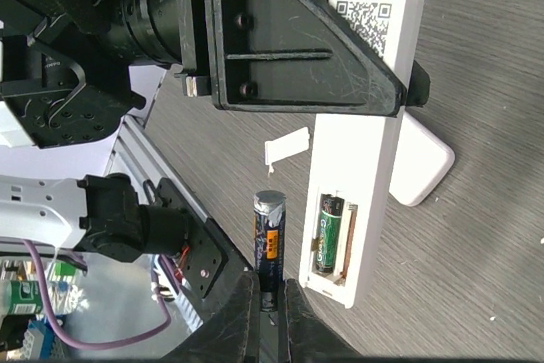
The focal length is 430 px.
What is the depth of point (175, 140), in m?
0.631
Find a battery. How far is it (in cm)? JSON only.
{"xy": [270, 200], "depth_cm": 11.6}
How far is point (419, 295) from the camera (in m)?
0.333
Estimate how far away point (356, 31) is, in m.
0.175
